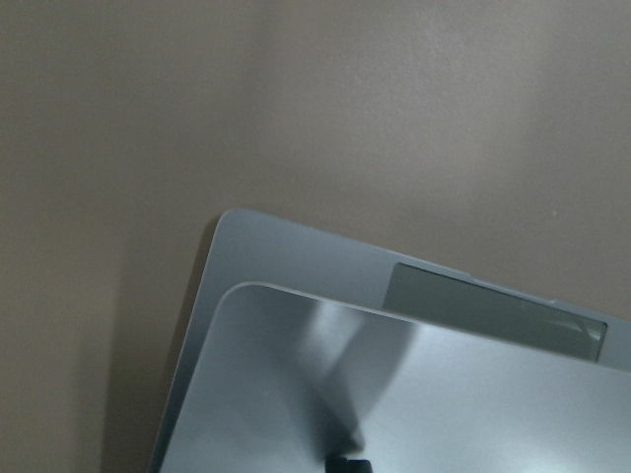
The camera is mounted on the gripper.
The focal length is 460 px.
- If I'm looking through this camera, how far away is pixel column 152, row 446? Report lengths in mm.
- It's 204 mm away.
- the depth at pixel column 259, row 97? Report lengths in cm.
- Estimated at 20.1 cm.
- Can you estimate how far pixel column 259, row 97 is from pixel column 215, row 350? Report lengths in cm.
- About 10.9 cm.
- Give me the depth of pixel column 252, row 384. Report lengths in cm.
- Depth: 17.5 cm.
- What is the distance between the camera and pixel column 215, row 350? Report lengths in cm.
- Somewhere near 17.5 cm.
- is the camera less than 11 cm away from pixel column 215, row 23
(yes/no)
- no
